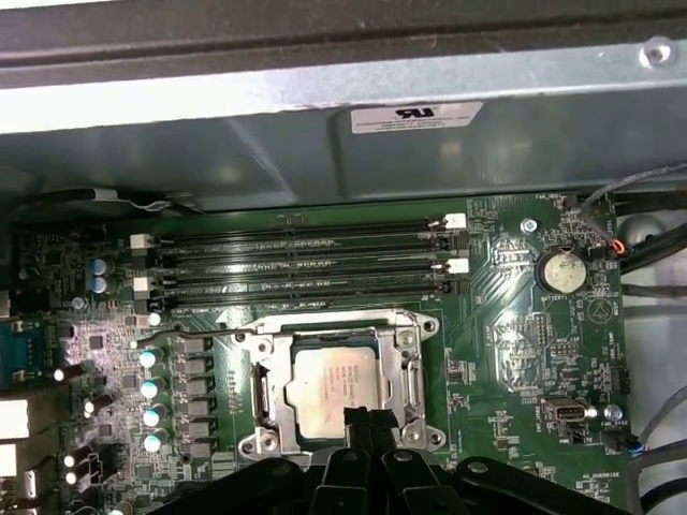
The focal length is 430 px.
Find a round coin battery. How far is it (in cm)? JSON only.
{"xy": [563, 271], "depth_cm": 20.3}
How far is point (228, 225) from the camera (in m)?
0.213
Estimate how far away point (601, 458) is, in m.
0.208
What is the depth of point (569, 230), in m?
0.210
